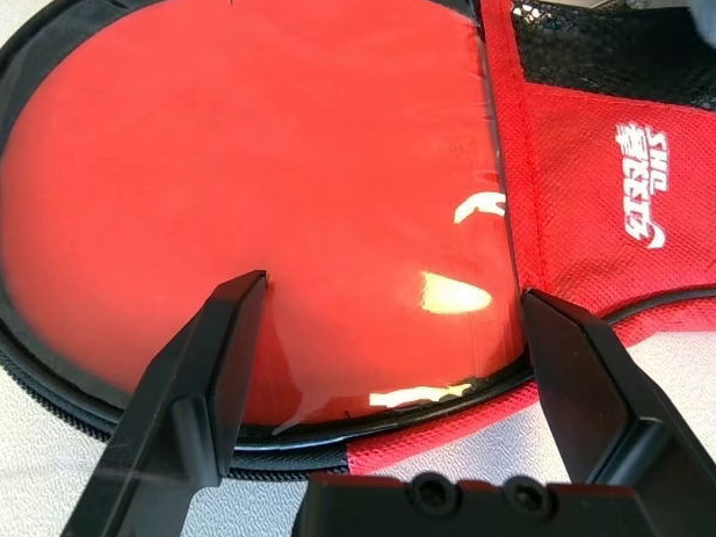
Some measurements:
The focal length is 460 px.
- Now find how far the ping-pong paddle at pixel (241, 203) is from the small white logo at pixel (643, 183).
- 4.9 inches
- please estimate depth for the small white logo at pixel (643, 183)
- 5.5 inches
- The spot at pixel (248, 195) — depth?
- 5.8 inches
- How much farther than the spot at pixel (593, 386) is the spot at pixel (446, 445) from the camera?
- 1.9 inches
